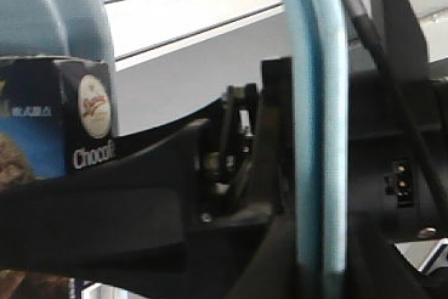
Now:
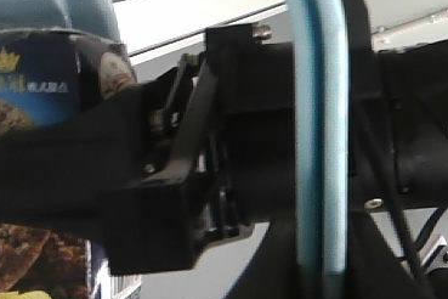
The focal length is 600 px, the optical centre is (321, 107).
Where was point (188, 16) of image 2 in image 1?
[188, 16]
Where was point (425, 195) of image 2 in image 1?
moved
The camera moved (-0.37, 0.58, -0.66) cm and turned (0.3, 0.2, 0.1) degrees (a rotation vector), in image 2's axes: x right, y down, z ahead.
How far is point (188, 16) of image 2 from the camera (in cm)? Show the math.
In image 1: (188, 16)
Lens distortion: small
Corrected for the turn = (188, 16) rotated by (-0.3, -0.2, -0.1) degrees = (186, 19)
Parallax in y = 19 - 16 = 3 px, too small to triangulate
Estimated depth ~ 99.5 cm
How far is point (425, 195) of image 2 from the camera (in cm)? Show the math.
In image 1: it moved, so can't triangulate
Estimated depth ~ 20.6 cm
